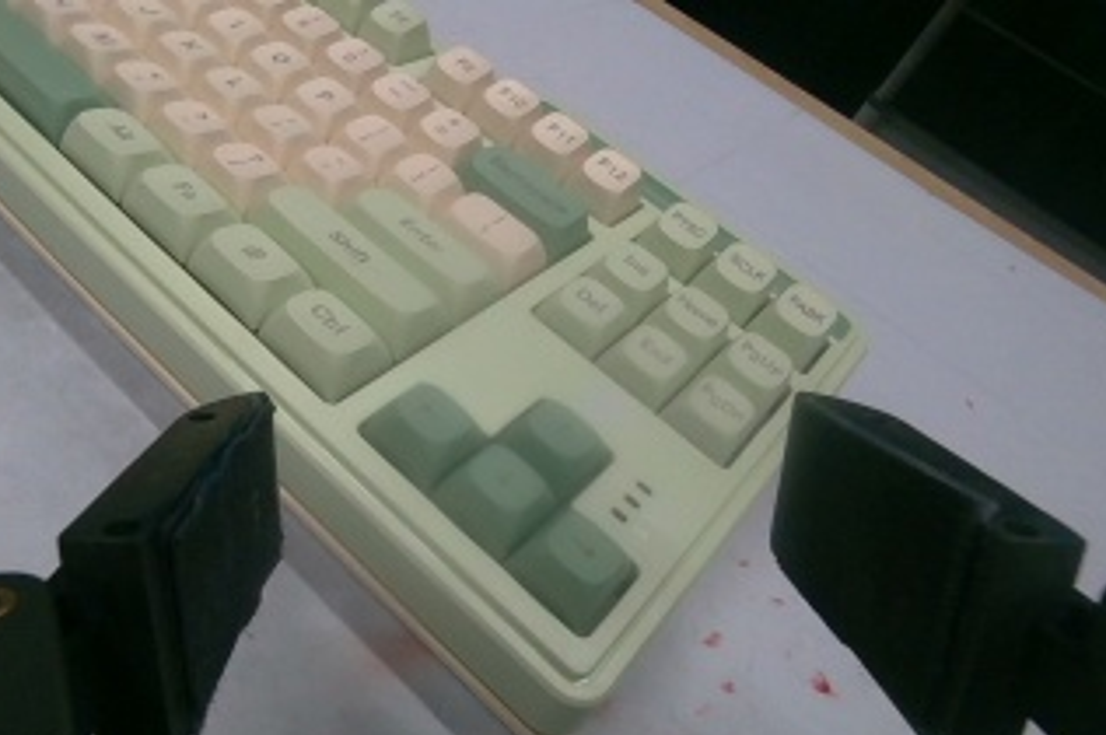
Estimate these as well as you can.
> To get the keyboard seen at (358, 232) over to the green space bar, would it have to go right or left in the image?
Left.
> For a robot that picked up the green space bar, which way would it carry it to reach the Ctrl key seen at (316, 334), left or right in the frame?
Right.
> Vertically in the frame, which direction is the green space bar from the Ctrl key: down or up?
Up.
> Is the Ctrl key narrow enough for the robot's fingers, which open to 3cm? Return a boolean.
True
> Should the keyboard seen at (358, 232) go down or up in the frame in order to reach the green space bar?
Up.
